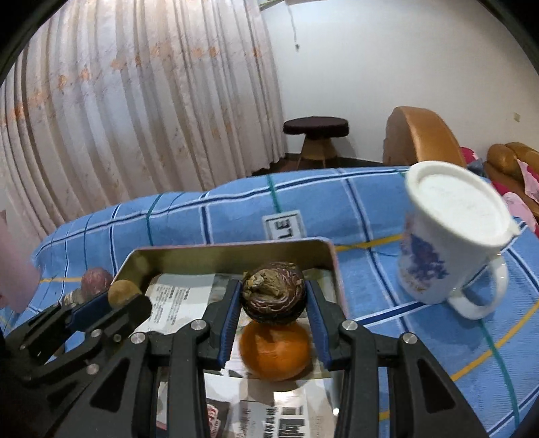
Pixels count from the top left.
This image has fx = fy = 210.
The span of the dark wrinkled fruit @ x=274, y=297 from edge to edge is 1.4 in.
The direct distance between the stool @ x=319, y=129 and the dark wrinkled fruit @ x=274, y=297 works out to 69.1 in.
Seen from the camera, the dark wrinkled fruit @ x=274, y=297 lies at a depth of 4.1 in.
